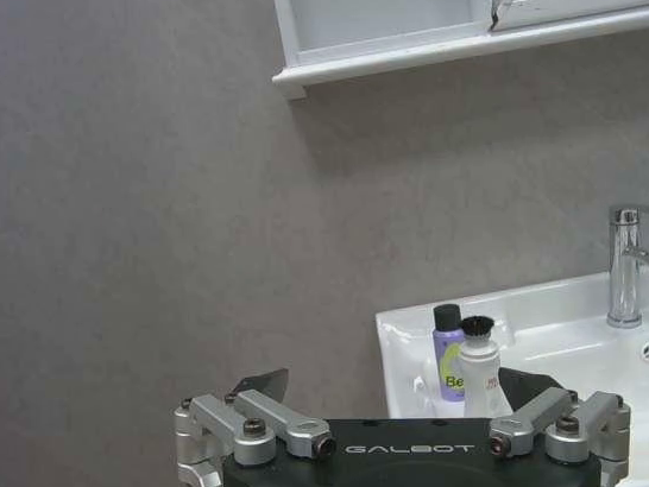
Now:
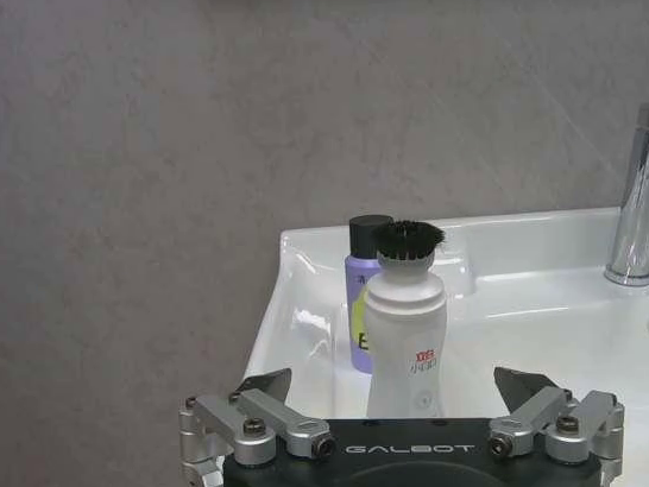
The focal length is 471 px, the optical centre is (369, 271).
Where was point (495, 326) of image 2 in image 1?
[531, 365]
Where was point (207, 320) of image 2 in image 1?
[326, 380]
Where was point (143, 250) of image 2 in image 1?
[281, 335]
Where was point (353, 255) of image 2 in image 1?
[437, 330]
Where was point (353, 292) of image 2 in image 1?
[440, 352]
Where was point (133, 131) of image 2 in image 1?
[275, 258]
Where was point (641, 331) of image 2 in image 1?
[636, 360]
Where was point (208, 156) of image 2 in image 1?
[323, 269]
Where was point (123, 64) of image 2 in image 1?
[268, 218]
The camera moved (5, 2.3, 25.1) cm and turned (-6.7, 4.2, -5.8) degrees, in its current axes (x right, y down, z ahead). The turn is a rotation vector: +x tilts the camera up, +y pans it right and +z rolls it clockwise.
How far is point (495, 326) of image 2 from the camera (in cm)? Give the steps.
Match in image 1: (531, 365)
Lens distortion: small
Corrected for the turn = (531, 365) rotated by (6.7, -4.2, 5.8) degrees = (484, 321)
Disparity in x = 484 - 495 = -11 px
Pixels from centre = 484 - 369 = 115 px
Depth = (focal length · move right - pixels from centre · move ahead) / disparity = (471 · 5 - 115 · 25.1) / (-11) = (2355 - 2886.5) / (-11) = -531.5 / (-11) = 48.3 cm
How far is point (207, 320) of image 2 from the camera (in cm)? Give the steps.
Match in image 1: (326, 380)
Lens distortion: small
Corrected for the turn = (326, 380) rotated by (6.7, -4.2, 5.8) degrees = (284, 318)
Disparity in x = 284 - 207 = 77 px
Pixels from centre = 284 - 369 = -85 px
Depth = (focal length · move right - pixels from centre · move ahead) / disparity = (471 · 5 - (-85) · 25.1) / 77 = (2355 - (-2133.5)) / 77 = 4488.5 / 77 = 58.3 cm
